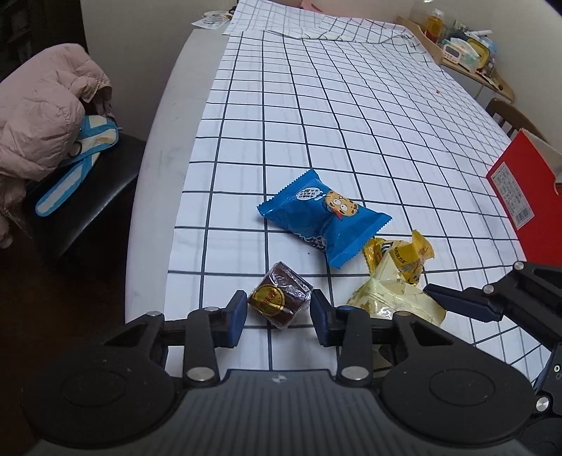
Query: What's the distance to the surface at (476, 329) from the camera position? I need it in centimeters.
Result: 19.0 cm.
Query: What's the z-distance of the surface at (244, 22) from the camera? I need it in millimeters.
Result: 535 mm.
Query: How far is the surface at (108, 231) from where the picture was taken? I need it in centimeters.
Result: 59.9 cm.
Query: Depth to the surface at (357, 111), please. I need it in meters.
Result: 0.344 m.
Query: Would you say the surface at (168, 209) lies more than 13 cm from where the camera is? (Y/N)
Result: Y.
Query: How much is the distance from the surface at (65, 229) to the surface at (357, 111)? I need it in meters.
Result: 0.689 m.
